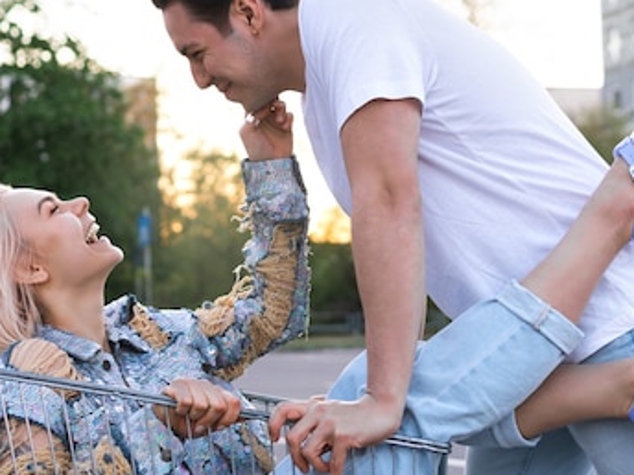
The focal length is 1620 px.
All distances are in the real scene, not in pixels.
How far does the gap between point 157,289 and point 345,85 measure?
141 feet

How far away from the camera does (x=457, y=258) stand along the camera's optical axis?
2759mm

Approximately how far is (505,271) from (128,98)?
42.2m

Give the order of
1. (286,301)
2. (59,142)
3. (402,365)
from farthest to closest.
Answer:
(59,142)
(286,301)
(402,365)

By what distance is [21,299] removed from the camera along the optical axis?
10.1 feet

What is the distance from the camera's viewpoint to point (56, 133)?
42007mm

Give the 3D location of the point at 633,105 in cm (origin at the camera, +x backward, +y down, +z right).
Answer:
(-6381, -519, 1244)

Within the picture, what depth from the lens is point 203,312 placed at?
3.52 m

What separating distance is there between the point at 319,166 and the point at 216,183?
47.1 m

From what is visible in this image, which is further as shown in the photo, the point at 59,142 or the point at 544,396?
the point at 59,142

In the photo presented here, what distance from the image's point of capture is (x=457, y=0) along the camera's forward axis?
4373 centimetres

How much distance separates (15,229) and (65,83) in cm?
3961

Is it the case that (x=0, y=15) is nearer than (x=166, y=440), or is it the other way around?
(x=166, y=440)

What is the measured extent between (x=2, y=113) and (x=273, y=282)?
1552 inches

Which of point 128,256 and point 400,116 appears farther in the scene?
point 128,256

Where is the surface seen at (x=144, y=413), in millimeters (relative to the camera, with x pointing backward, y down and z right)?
(-2742, 299, -292)

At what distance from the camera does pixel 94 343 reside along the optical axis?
3.03 metres

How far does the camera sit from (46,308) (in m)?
3.11

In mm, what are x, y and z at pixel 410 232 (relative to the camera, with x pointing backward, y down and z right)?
(-2601, -7, 150)

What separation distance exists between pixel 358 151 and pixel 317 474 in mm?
523

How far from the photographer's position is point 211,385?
2669 mm

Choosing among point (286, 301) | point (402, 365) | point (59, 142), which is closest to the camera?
point (402, 365)

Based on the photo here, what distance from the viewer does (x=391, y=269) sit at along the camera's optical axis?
102 inches
